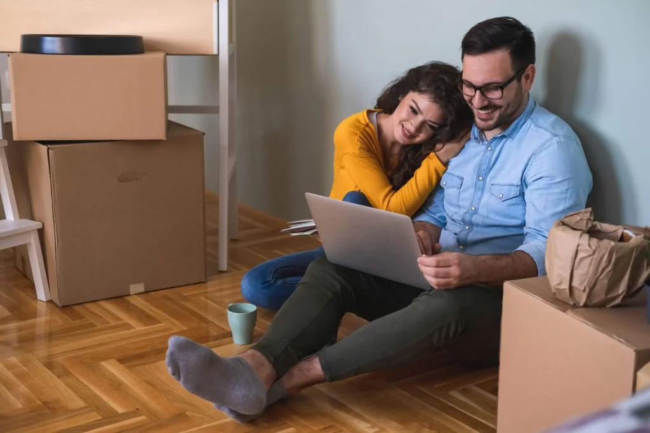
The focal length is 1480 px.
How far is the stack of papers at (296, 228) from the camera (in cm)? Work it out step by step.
Edges: (280, 230), (316, 227)
Actual size ≈ 11.1 cm
Apparent size = √((316 − 280)² + (230 − 227)²) = 36 px
Depth = focal length × actual size ÷ apparent size = 1480 × 11.1 ÷ 36 = 456.3 cm
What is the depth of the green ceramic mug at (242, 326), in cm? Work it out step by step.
Edges: (242, 302), (242, 345)
Actual size ≈ 12.8 cm
Apparent size = 345 − 302 = 43 px
Depth = focal length × actual size ÷ apparent size = 1480 × 12.8 ÷ 43 = 440.6 cm
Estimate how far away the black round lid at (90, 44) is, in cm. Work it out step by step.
Edges: (20, 44), (144, 45)
Actual size ≈ 38.3 cm
Apparent size = √((144 − 20)² + (45 − 44)²) = 124 px
Depth = focal length × actual size ÷ apparent size = 1480 × 38.3 ÷ 124 = 457.1 cm
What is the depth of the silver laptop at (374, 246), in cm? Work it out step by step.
Edges: (305, 193), (428, 288)
Actual size ≈ 42.9 cm
Apparent size = √((428 − 305)² + (288 − 193)²) = 155 px
Depth = focal length × actual size ÷ apparent size = 1480 × 42.9 ÷ 155 = 409.6 cm
